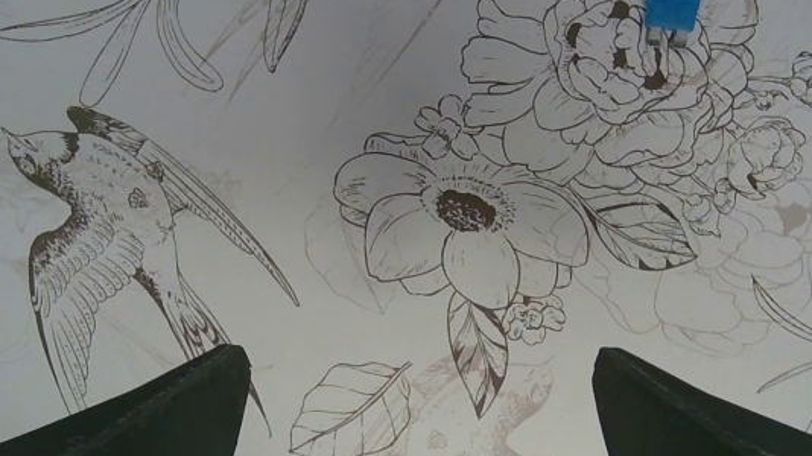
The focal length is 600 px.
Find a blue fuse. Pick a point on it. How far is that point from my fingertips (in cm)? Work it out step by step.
Where the fingertips would meet: at (401, 358), depth ~ 15.0 cm
Blue fuse: at (671, 11), depth ~ 21.7 cm
Forward = object depth - fingertip depth = 21.7 - 15.0 = 6.7 cm
Right of the fingertips ~ 9.6 cm
Down from the fingertips ~ -11.9 cm
Distance = sqrt(forward**2 + right**2 + down**2) = sqrt(6.7**2 + 9.6**2 + (-11.9)**2) = 16.7 cm
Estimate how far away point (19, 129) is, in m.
0.219
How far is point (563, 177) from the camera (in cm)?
22.7
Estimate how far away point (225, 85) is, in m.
0.218
